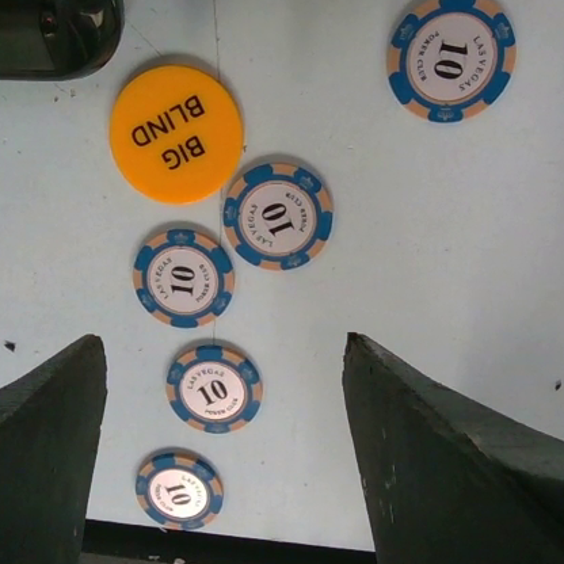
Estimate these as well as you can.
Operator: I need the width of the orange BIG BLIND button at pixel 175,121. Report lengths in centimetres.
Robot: 4.8 centimetres
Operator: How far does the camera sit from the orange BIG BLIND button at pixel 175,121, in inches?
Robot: 8.1 inches
